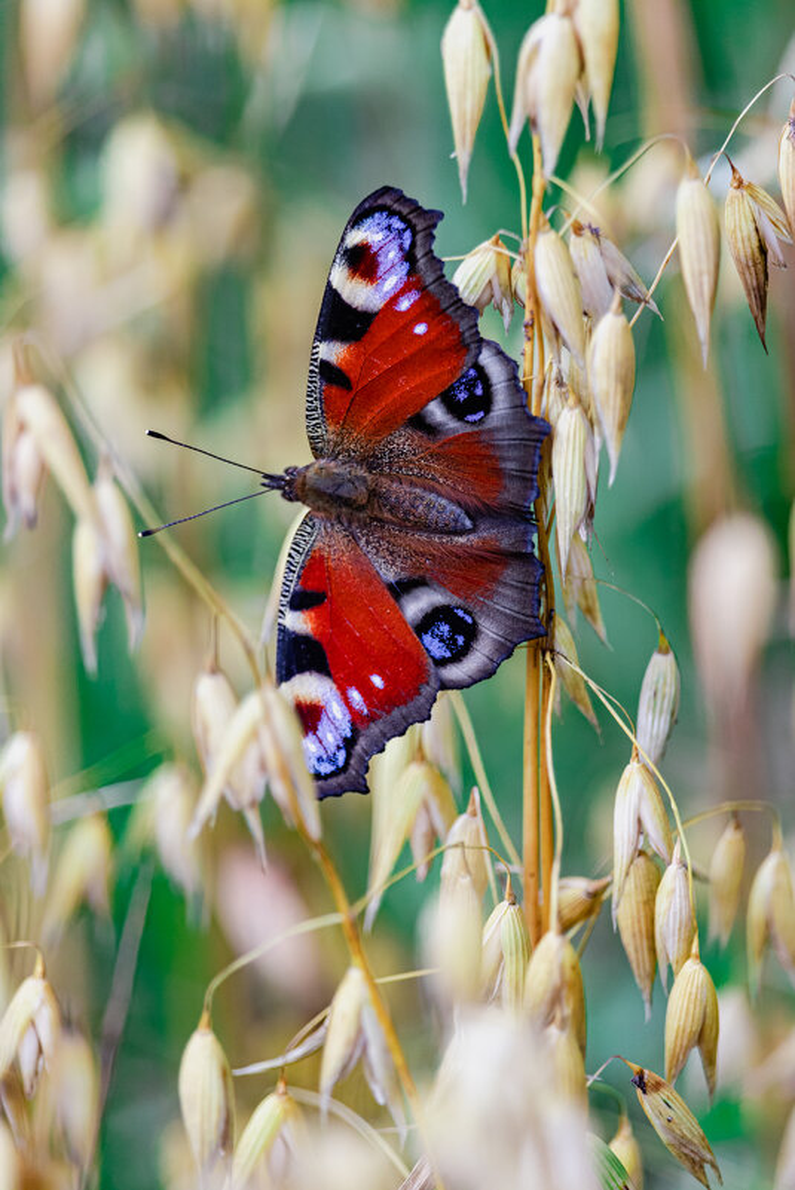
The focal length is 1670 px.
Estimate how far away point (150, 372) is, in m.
0.209
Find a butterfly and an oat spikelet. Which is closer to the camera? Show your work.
Butterfly: at (404, 499), depth ≈ 17.5 cm
Oat spikelet: at (699, 248), depth ≈ 15.0 cm
Comparison: 15.0 < 17.5
Closer: oat spikelet
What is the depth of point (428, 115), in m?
0.247
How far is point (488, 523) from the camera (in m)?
0.163
